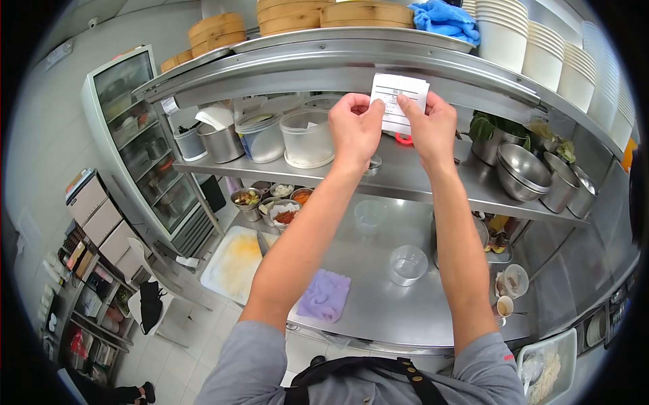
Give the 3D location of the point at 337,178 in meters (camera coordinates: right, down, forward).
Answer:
(0.014, -0.023, 0.252)

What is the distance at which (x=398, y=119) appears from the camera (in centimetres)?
27.6

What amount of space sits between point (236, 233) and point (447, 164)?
90.2 cm

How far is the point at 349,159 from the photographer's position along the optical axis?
0.247m

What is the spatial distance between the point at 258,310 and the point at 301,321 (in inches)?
18.62

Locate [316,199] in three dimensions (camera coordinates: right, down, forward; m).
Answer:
(-0.012, 0.003, 0.263)

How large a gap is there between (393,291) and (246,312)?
67.1 centimetres

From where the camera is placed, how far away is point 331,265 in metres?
0.895

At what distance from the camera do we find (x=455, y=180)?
237mm

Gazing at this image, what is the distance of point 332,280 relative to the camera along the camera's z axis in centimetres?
72.7

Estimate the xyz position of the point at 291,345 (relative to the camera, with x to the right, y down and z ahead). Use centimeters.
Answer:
(-24.5, 106.1, 120.3)

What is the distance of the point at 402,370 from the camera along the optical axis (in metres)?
0.240

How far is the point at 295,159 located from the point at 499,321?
2.861 ft

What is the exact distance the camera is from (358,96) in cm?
27.7

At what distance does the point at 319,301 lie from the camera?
664mm

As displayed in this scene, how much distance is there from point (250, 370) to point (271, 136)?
0.494m

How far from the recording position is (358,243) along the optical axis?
92.6 centimetres

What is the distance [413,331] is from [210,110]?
3.040 feet
